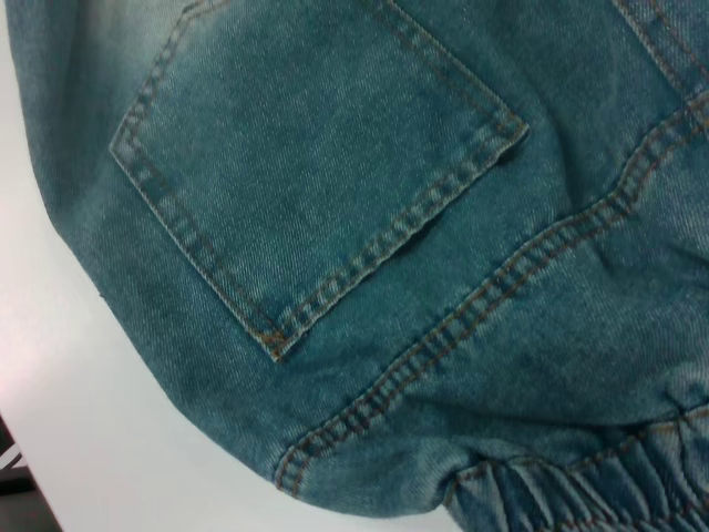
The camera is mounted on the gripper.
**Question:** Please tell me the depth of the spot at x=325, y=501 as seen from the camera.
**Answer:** 21.2 centimeters

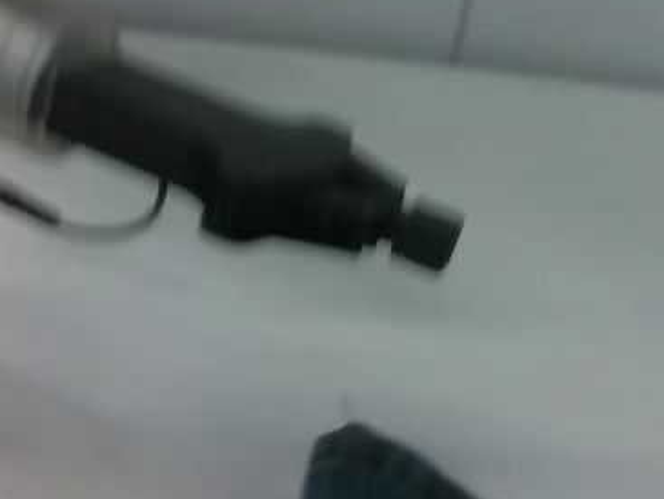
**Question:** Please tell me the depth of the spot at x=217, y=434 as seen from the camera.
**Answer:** 44.1 centimeters

